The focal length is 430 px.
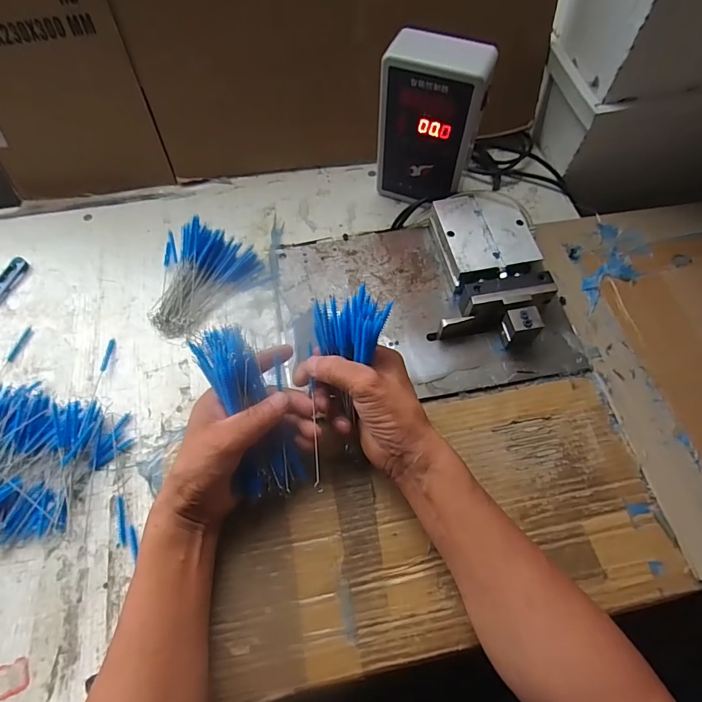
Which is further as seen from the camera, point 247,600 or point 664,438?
point 664,438

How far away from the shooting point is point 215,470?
33.5cm

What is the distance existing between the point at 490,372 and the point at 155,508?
339mm

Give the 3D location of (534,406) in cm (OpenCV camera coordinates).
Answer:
(18.8, 5.7, 43.8)

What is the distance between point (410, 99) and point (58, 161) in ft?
1.59

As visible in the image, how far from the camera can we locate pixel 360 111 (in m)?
0.59

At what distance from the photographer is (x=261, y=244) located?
0.55 metres

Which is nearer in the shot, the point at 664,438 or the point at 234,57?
the point at 664,438

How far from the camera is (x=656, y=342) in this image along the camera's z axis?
1.536 ft

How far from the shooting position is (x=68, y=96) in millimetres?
536

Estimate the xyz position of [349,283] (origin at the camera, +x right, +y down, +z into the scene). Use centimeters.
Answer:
(-0.2, -8.0, 50.6)

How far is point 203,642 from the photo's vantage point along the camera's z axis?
13.01 inches

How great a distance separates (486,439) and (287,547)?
0.706 feet

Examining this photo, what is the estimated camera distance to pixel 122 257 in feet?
1.80

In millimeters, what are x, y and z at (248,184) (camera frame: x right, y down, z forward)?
(-145, -236, 606)

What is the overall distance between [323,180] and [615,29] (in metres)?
0.37

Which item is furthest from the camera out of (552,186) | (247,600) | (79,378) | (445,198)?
(552,186)

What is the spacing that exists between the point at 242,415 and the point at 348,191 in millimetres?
378

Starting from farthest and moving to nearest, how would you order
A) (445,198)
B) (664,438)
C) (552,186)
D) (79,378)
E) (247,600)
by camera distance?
(552,186), (445,198), (79,378), (664,438), (247,600)

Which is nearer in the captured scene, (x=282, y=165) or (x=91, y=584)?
(x=91, y=584)

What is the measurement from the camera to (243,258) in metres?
0.53

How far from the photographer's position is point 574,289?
19.86 inches

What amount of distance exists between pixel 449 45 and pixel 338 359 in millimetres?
347
